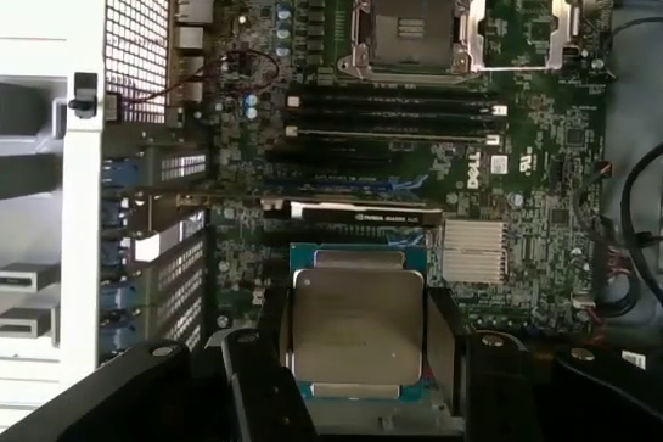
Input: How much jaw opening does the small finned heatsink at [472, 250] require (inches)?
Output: Approx. 1.8 in.
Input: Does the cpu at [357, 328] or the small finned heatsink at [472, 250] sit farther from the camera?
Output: The small finned heatsink.
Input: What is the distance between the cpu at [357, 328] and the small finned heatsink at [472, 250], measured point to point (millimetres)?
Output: Approx. 213 mm.
